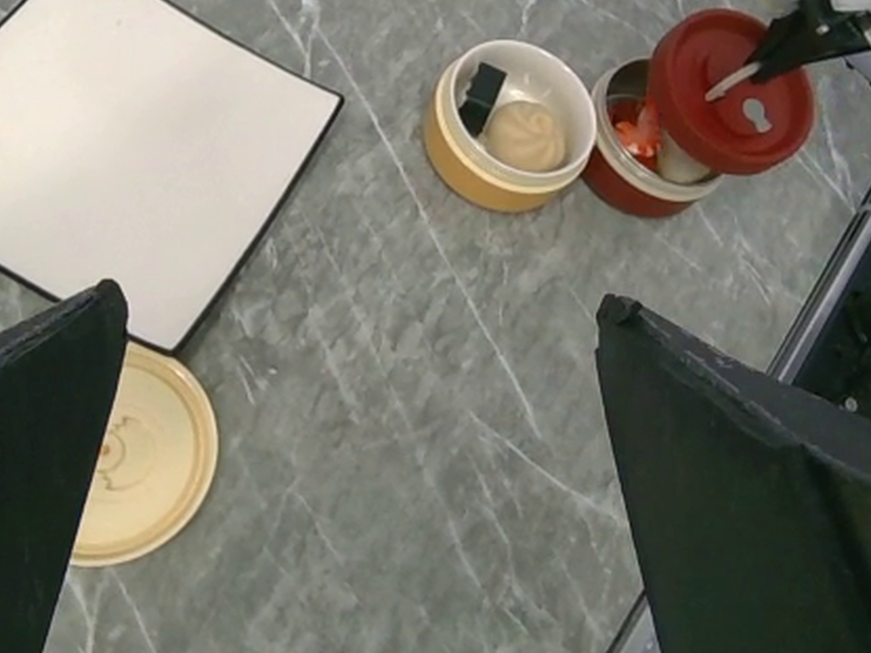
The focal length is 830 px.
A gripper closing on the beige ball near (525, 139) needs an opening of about 5.8 cm.
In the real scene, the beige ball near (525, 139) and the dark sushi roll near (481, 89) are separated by 4.6 cm, point to point.
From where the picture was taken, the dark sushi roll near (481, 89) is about 55.8 cm away.
